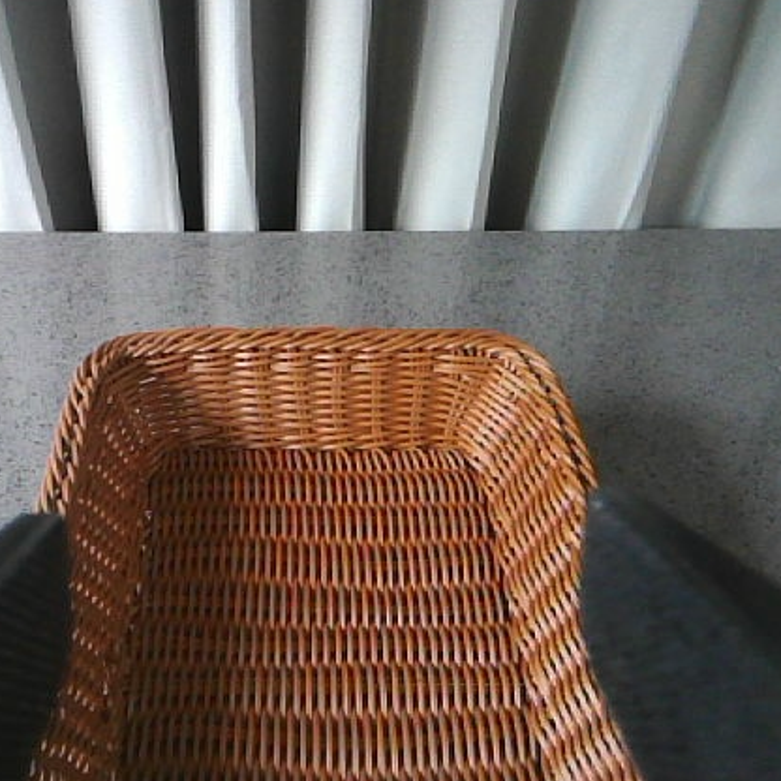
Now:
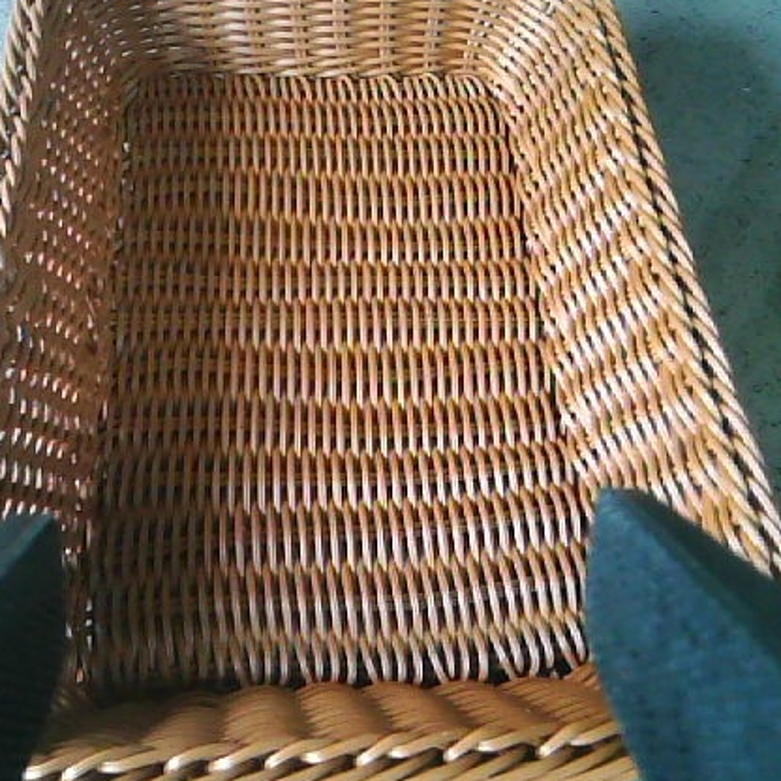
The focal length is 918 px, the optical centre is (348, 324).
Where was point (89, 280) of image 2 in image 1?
[107, 646]
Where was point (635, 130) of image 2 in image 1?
hidden
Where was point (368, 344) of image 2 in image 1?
[363, 709]
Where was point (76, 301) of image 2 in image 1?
[94, 668]
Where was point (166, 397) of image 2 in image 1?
[170, 765]
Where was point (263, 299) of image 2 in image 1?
[266, 663]
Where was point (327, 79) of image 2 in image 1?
[326, 452]
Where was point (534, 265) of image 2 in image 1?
[514, 628]
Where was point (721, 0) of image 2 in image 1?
[667, 381]
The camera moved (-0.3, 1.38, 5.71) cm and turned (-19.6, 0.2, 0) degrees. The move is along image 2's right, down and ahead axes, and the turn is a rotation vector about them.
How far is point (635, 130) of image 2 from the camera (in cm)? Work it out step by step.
In image 1: hidden, so can't triangulate
Depth ~ 34.6 cm
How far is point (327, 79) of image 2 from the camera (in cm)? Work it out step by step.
In image 1: (326, 452)
Lens distortion: small
Corrected for the turn = (326, 452) rotated by (19.6, -0.2, 0) degrees = (322, 135)
Shift in y = 135 - 79 = 56 px
Pixels from centre = 135 - 324 = -189 px
Depth = (focal length * move down - pixels from centre * move ahead) / shift = (918 * 1.38 - (-189) * 5.71) / 56 = (1266.84 - (-1079.19)) / 56 = 2346.03 / 56 = 41.9 cm
